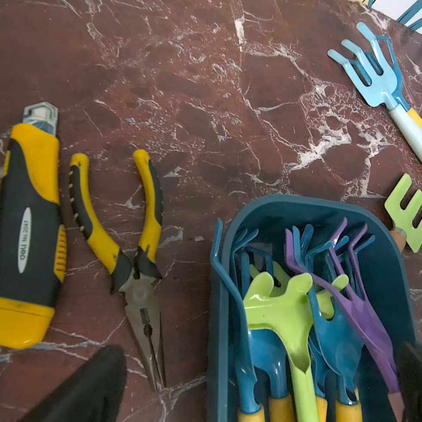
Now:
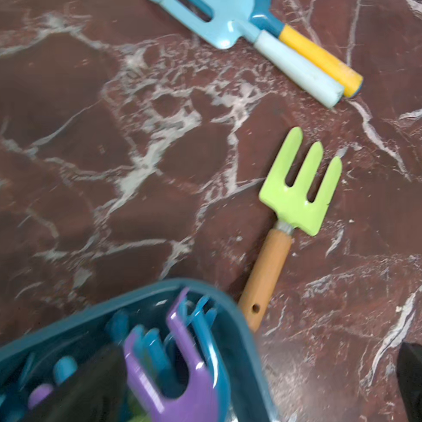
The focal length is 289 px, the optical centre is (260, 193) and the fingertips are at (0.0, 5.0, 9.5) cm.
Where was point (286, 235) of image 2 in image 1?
[403, 237]
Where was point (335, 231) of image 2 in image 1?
out of view
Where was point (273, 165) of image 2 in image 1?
[393, 190]
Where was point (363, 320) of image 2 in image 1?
out of view
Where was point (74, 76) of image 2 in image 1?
[287, 82]
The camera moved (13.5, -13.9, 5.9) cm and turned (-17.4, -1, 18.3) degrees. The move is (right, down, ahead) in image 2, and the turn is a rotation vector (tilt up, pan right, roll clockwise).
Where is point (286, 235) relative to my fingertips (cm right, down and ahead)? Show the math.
Match in image 1: (403, 237)
Lens distortion: small
Corrected for the turn = (403, 237) rotated by (17.4, 1, -18.3) degrees = (405, 100)
Shift in y = 100 - 235 = -135 px
Pixels from centre = 100 - 193 = -93 px
Depth = (focal length × move down - pixels from centre × move ahead) / shift = (289 × (-13.9) - (-93) × 5.9) / (-135) = (-4017.1 - (-548.7)) / (-135) = -3468.4 / (-135) = 25.7 cm
Right of the camera ≈ 2.3 cm
Down from the camera ≈ 3.5 cm
Offset = (right, down, depth) - fingertips = (2.3, 3.5, 25.7) - (0.0, 5.0, 9.5) = (2.3, -1.5, 16.2) cm
Between the fingers? no
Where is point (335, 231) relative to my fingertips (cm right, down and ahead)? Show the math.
Match in image 1: out of view, so can't triangulate
Depth by eye ≈ 29.9 cm
Right of the camera ≈ 7.7 cm
Down from the camera ≈ 3.6 cm
Offset = (right, down, depth) - fingertips = (7.7, 3.6, 29.9) - (0.0, 5.0, 9.5) = (7.7, -1.4, 20.4) cm
Between the fingers? no
